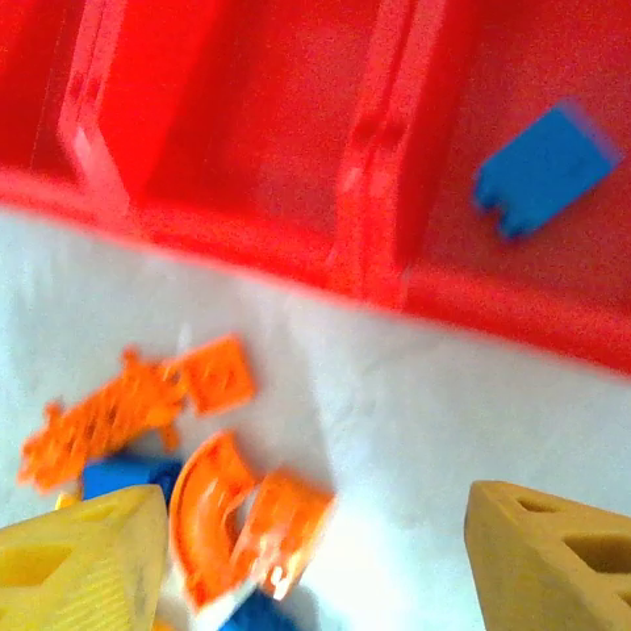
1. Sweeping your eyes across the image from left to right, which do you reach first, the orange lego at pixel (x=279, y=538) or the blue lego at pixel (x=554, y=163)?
the orange lego
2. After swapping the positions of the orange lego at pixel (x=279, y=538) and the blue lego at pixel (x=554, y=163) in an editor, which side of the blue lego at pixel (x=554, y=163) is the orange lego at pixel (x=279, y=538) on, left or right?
right
